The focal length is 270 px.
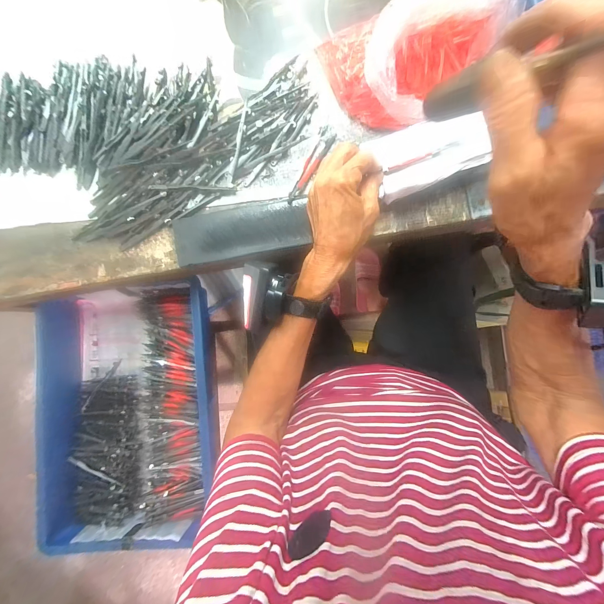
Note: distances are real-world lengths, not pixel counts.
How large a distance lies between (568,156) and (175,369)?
0.515 m

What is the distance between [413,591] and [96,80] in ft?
1.905

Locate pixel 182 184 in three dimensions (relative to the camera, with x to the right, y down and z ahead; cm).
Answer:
(-14.9, -14.7, 33.3)

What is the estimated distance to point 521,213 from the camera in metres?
0.148

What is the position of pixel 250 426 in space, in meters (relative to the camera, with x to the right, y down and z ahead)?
(-0.052, 0.127, 0.271)

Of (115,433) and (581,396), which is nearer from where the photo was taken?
(581,396)

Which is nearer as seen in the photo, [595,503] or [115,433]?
[595,503]

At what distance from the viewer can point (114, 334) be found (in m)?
0.504

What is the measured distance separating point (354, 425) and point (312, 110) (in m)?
0.380

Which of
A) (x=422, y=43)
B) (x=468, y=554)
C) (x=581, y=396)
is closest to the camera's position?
(x=468, y=554)

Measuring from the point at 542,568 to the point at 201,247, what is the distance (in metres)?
0.392

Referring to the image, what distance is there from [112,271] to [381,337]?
40.9 cm

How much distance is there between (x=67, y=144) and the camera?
33.8 cm

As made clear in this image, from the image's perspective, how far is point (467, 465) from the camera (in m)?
0.233

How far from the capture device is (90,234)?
0.339m

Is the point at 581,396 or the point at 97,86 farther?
the point at 97,86

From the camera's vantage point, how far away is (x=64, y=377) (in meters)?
0.473

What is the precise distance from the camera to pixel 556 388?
247 millimetres

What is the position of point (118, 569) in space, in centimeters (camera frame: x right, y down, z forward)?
(-68.2, 99.3, 98.4)

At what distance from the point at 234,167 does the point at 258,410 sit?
11.35 inches

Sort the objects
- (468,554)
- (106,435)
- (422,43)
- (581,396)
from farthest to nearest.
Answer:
(106,435)
(422,43)
(581,396)
(468,554)

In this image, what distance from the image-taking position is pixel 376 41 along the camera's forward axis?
0.880ft

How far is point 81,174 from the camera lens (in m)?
0.346
